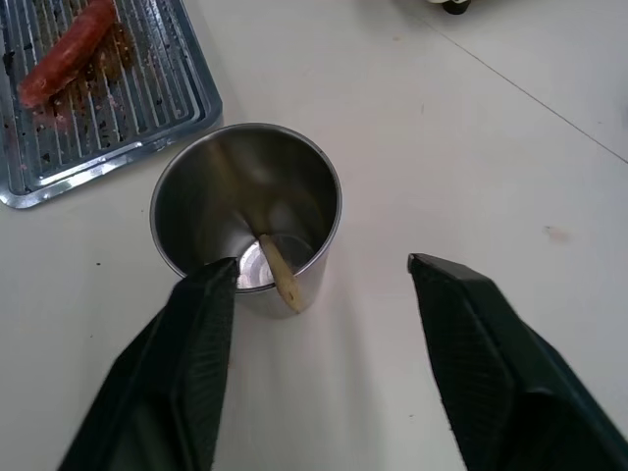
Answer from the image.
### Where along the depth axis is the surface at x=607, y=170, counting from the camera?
23.0 centimetres

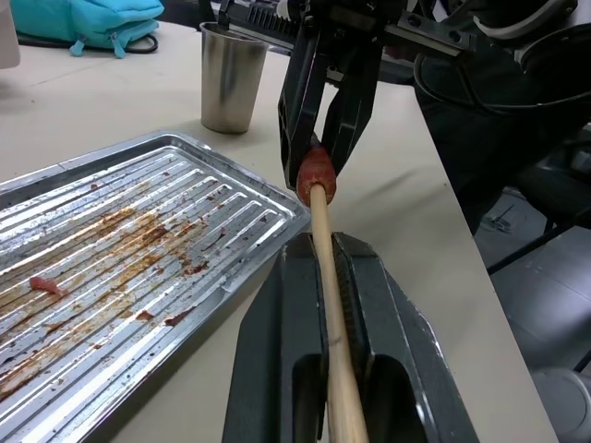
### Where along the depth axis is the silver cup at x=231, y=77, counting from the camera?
32.7 centimetres

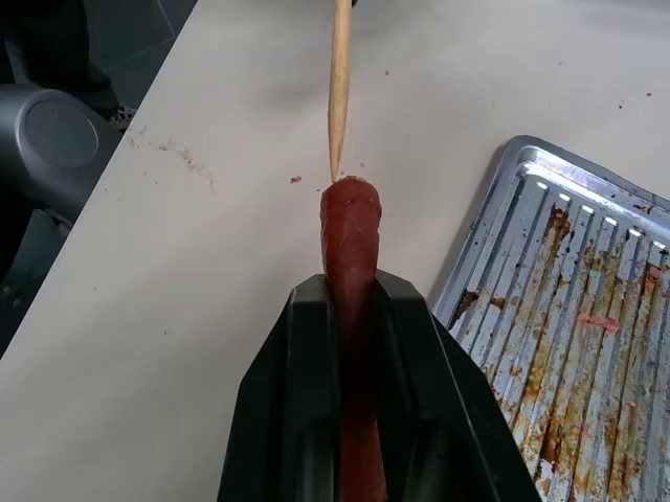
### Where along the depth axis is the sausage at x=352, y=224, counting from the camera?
8.7 centimetres

